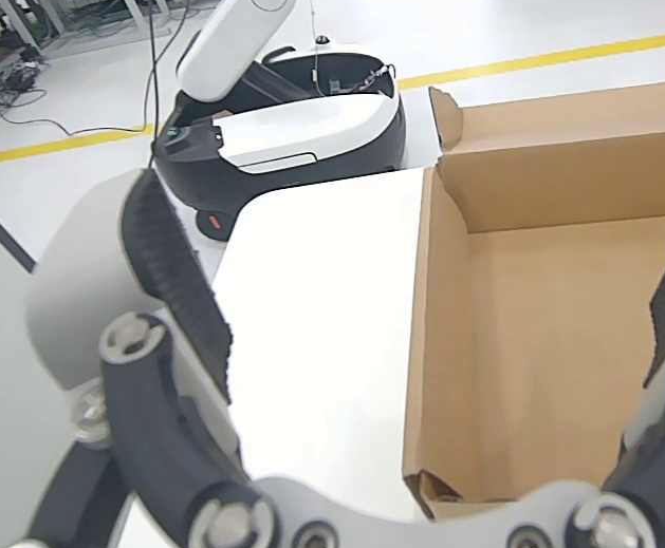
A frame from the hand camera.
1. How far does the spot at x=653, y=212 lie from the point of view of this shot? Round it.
13 inches
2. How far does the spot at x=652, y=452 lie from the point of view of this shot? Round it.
3 inches
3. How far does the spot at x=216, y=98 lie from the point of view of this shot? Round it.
56 inches
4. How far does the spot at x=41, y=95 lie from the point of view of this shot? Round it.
116 inches
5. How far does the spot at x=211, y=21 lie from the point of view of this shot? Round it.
51 inches
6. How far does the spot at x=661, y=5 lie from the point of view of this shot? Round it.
75 inches
